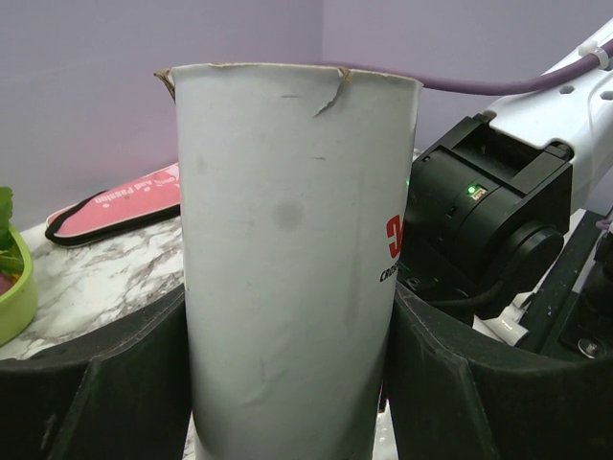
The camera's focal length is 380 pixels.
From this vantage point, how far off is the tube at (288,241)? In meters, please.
0.081 m
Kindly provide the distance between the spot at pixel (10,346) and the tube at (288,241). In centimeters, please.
56.2 cm
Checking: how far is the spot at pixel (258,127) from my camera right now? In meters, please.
0.075 m
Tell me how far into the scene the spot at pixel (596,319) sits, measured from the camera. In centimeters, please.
49.3 cm
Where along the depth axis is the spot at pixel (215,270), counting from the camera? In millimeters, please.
88 mm
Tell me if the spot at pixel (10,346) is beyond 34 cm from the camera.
yep
